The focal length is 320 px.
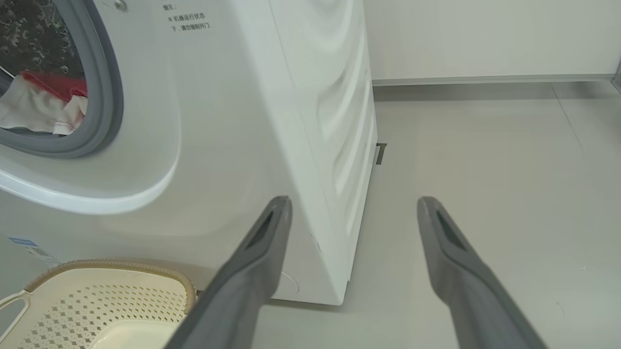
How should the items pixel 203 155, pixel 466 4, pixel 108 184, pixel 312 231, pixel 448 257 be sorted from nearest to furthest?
pixel 448 257 → pixel 203 155 → pixel 312 231 → pixel 108 184 → pixel 466 4

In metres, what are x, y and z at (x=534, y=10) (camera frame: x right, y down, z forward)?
(0.477, -0.353, 0.666)

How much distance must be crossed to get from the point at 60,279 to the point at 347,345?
429 mm

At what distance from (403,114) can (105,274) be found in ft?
2.493

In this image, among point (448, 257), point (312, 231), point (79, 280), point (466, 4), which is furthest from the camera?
point (466, 4)

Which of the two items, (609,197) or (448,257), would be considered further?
(609,197)

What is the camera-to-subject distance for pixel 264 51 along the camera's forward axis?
24.9 centimetres

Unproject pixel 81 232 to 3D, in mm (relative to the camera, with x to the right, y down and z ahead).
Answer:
(-328, 84, 475)

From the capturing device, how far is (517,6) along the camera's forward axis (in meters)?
0.671

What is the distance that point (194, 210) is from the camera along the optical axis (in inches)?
14.44

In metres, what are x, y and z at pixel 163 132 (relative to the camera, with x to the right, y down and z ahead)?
(-0.140, -0.039, 0.320)

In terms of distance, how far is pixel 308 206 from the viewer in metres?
0.333

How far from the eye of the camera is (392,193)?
661mm

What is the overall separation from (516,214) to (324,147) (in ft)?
1.319

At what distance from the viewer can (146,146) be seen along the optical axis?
0.343 m

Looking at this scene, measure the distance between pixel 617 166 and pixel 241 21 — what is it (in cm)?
73.8

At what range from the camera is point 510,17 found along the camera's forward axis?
0.689m

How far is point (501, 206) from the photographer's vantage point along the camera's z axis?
567mm

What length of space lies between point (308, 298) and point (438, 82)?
0.661 metres

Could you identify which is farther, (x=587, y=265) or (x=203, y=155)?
(x=587, y=265)

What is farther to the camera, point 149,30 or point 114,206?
point 114,206

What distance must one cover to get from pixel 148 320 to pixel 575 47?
3.345 ft

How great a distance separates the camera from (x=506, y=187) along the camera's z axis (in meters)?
0.600
